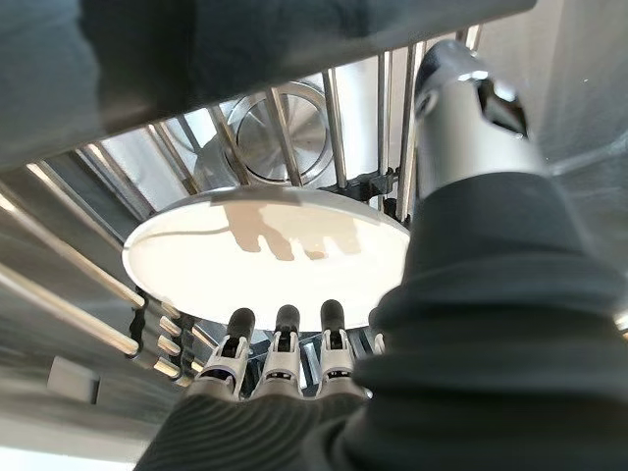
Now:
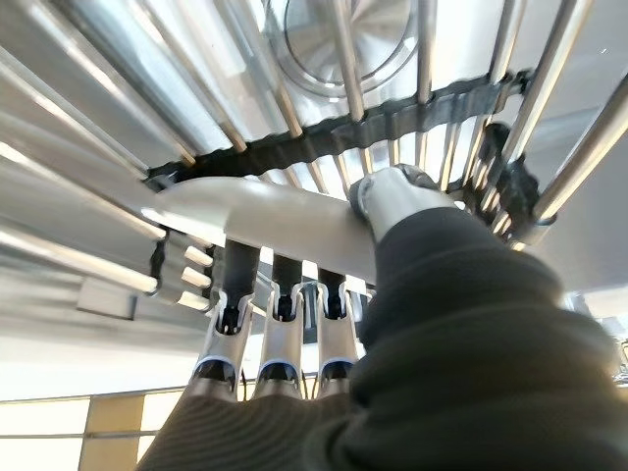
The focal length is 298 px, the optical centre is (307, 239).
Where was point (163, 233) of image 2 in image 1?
[142, 300]
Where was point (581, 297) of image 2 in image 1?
hidden
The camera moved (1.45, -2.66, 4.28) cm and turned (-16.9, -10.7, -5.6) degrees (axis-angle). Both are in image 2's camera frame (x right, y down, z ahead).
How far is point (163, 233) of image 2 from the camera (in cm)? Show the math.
Match in image 1: (142, 300)
Lens distortion: small
Without the rotation = (142, 300) rotated by (16.9, 10.7, 5.6) degrees = (209, 197)
Disparity in x = 209 - 163 = 46 px
Pixels from centre = 209 - 307 = -98 px
Depth = (focal length * move right - pixels from centre * move ahead) / disparity = (298 * 1.45 - (-98) * 4.28) / 46 = (432.1 - (-419.44)) / 46 = 851.54 / 46 = 18.5 cm
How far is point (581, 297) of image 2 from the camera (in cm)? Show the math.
Match in image 1: hidden, so can't triangulate
Depth ~ 26.5 cm
